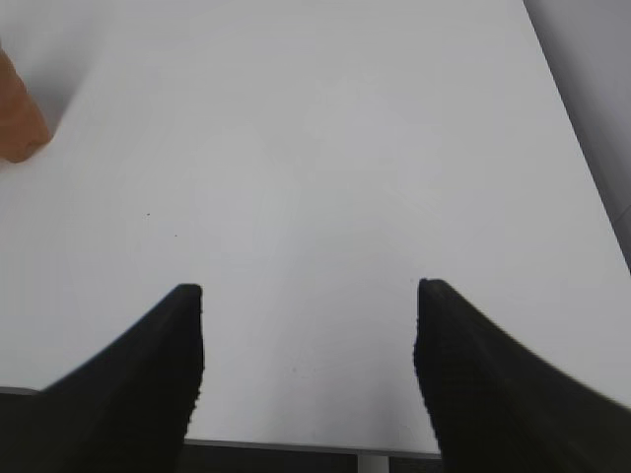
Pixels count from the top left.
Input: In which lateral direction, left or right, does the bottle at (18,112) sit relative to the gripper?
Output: Hmm, left.
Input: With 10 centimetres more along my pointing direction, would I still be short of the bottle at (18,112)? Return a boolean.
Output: True
